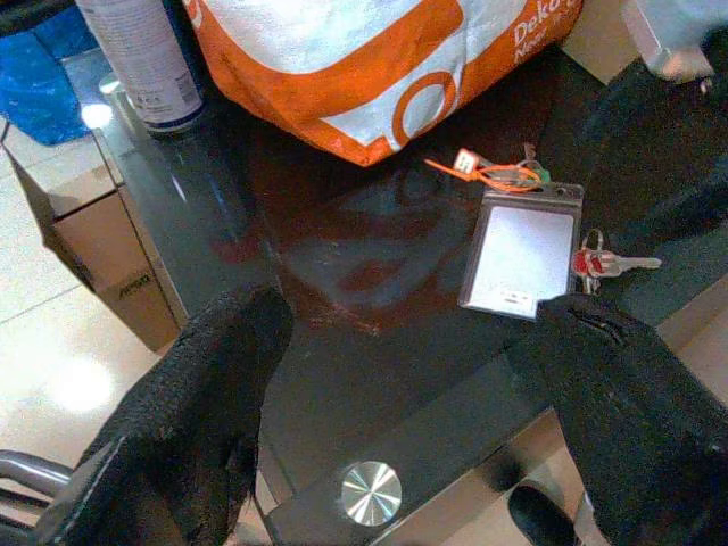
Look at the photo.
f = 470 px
### Judging from the image, how far is the spot at pixel <671, 249> from the spot at pixel <685, 391>? Give it in centimetres.
27.6

### what is distance of the spot at pixel <671, 249> to the camera
Give it in centimetres.
29.3

### Along the viewing direction, how far away is the spot at pixel <709, 87>? Give it in centimetres.
16.1

### What's the depth to the spot at pixel <308, 281>? Give it in centimetres.
31.9

### From the camera, how far is the spot at pixel <449, 311>? Give it in centimetres.
29.4

### I'd like the distance from the camera to the spot at pixel <685, 391>. Give it in centimetres.
6.4

### Estimate the real-world distance between the spot at pixel <308, 281> and the spot at pixel <709, 87>. Give it in centimetres.
23.7

### Give an estimate of the distance between the spot at pixel <342, 438> and the spot at pixel <473, 150>. Give it in centimetres.
23.7

